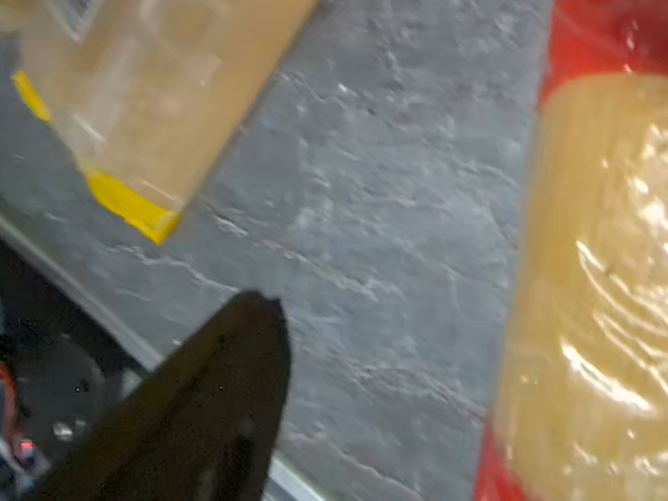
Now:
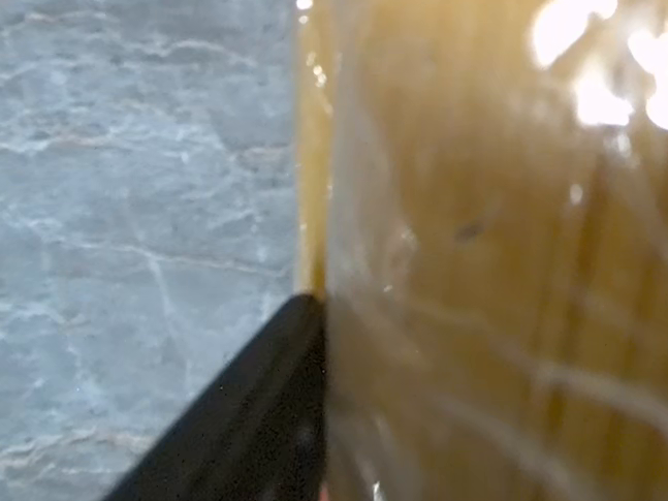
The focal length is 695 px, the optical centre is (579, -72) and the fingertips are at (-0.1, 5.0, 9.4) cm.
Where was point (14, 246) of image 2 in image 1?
[390, 251]
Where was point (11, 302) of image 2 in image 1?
[382, 281]
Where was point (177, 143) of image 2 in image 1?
[473, 215]
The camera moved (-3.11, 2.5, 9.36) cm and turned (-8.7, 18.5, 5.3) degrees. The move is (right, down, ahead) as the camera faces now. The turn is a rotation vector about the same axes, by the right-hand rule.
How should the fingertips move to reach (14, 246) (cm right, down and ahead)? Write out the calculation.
Same point in image 1: (390, 251)
Lens distortion: small
Corrected for the turn = (390, 251) rotated by (8.7, -18.5, -5.3) degrees = (169, 194)
Shift in x = 169 - 14 = 155 px
Pixels from centre = 169 - 579 = -410 px
Depth = (focal length * move right - pixels from centre * move ahead) / shift = (695 * (-3.11) - (-410) * 9.36) / 155 = (-2161.45 - (-3837.6)) / 155 = 1676.15 / 155 = 10.8 cm
Right of the camera: about -8.7 cm
Down from the camera: about 4.6 cm
Offset = (right, down, depth) - fingertips = (-8.7, 4.6, 10.8) - (-0.1, 5.0, 9.4) = (-8.6, -0.4, 1.4) cm
Between the fingers? no
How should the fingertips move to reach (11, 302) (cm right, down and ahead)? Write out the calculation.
Same point in image 1: (382, 281)
Lens distortion: small
Corrected for the turn = (382, 281) rotated by (8.7, -18.5, -5.3) degrees = (164, 225)
Shift in x = 164 - 11 = 153 px
Pixels from centre = 164 - 579 = -415 px
Depth = (focal length * move right - pixels from centre * move ahead) / shift = (695 * (-3.11) - (-415) * 9.36) / 153 = (-2161.45 - (-3884.4)) / 153 = 1722.95 / 153 = 11.3 cm
Right of the camera: about -9.2 cm
Down from the camera: about 5.7 cm
Offset = (right, down, depth) - fingertips = (-9.2, 5.7, 11.3) - (-0.1, 5.0, 9.4) = (-9.1, 0.7, 1.9) cm
Between the fingers? no
